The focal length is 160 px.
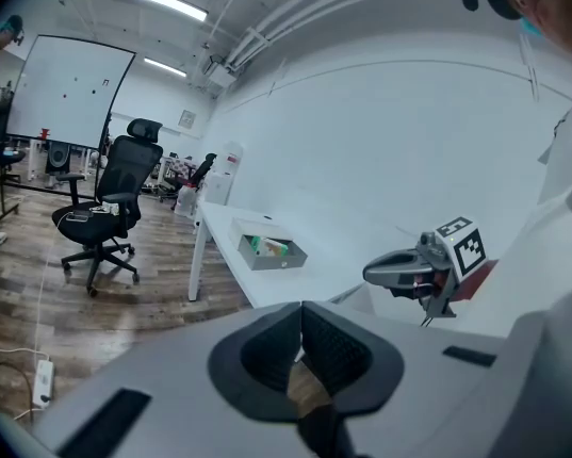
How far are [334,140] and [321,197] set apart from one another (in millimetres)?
405

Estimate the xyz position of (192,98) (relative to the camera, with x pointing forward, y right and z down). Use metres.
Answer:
(3.906, -3.094, -4.131)

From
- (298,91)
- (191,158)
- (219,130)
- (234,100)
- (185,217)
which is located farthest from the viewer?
(191,158)

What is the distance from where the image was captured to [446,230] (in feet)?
0.574

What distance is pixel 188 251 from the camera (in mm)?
1630

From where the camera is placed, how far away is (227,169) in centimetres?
197.9

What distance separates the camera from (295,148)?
1218 mm

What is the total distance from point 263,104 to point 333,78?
1105mm

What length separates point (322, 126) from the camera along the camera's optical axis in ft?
3.398

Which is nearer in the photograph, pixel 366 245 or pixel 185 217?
pixel 366 245

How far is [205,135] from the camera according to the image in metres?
4.376

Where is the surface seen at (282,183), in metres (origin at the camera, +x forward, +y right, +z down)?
(1.283, -0.029, -0.371)

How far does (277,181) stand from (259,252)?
2.983 ft

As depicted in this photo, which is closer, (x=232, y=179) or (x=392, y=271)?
(x=392, y=271)

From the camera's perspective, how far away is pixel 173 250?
5.014ft

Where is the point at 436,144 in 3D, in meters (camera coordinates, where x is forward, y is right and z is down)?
(0.510, 0.694, -0.397)

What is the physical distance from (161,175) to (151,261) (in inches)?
91.71

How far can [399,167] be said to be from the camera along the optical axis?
645 millimetres

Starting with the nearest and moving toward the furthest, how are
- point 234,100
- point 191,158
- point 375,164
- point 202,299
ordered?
point 375,164
point 202,299
point 234,100
point 191,158

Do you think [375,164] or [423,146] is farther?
[375,164]

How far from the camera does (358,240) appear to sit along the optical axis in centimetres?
78.3

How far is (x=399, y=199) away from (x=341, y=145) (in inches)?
20.13

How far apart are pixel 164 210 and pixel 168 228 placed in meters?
0.649
